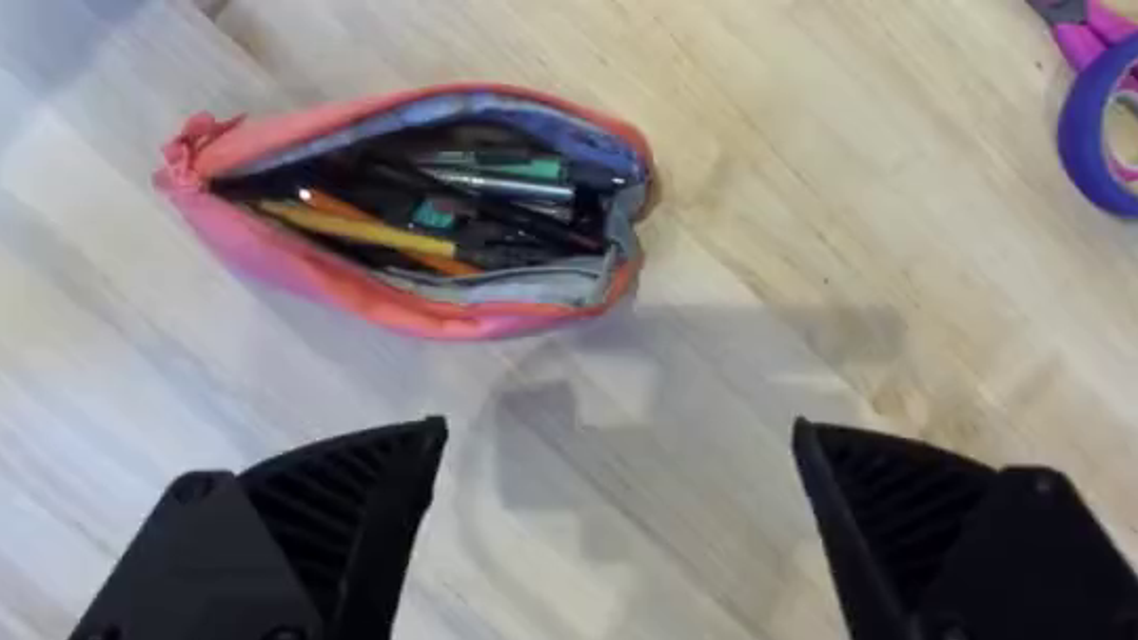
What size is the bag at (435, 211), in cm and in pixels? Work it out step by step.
True size: about 20.9 cm
Edges: (180, 211), (643, 211)
Apparent size = 643 - 180 = 463 px
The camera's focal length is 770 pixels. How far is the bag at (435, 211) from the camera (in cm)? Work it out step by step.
Distance from the camera = focal length * true size / apparent size = 770 * 20.9 / 463 = 34.8 cm
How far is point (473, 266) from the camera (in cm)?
38.0
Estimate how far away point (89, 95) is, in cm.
40.1
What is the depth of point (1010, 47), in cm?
41.1
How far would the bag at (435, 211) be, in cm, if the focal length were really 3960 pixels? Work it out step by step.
Distance from the camera = focal length * true size / apparent size = 3960 * 20.9 / 463 = 178.8 cm
